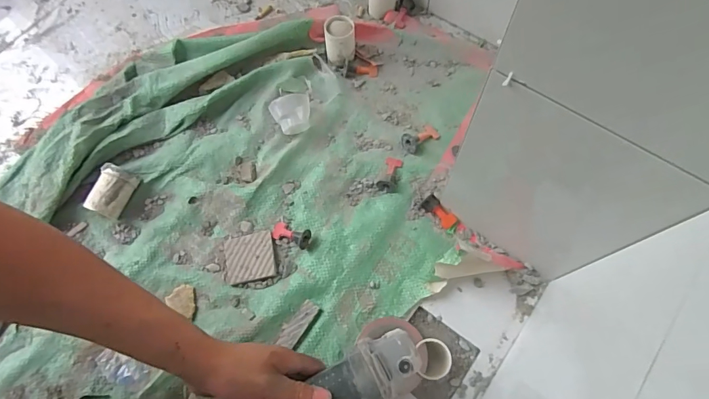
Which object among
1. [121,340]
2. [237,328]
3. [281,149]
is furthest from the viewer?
[281,149]

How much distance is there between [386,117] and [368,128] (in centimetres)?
3.8

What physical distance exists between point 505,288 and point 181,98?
0.609m

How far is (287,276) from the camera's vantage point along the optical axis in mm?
615

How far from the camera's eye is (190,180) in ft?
2.217

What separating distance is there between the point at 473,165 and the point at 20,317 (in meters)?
0.548

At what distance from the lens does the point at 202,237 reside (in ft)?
2.124

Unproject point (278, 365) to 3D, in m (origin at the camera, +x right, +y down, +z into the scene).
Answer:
(-0.083, 0.182, 0.461)

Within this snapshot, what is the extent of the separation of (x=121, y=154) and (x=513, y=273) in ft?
2.120

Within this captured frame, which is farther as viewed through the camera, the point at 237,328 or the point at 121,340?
the point at 237,328

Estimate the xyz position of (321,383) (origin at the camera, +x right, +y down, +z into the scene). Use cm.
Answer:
(-3.7, 20.7, 47.3)

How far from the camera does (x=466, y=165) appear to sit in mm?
618

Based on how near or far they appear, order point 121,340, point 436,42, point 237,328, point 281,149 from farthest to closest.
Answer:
1. point 436,42
2. point 281,149
3. point 237,328
4. point 121,340

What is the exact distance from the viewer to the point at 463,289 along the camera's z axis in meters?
0.602

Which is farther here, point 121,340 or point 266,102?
point 266,102

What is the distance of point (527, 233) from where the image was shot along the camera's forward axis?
0.612m

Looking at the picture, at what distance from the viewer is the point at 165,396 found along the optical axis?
1.830 ft

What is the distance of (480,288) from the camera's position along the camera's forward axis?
0.601 m

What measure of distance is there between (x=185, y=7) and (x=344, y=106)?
405 millimetres

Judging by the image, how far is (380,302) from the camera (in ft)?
1.960

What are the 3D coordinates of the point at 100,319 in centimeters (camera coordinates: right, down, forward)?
(-22.8, 10.8, 37.8)

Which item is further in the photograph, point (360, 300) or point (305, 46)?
point (305, 46)

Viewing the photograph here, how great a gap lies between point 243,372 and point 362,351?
0.434 ft
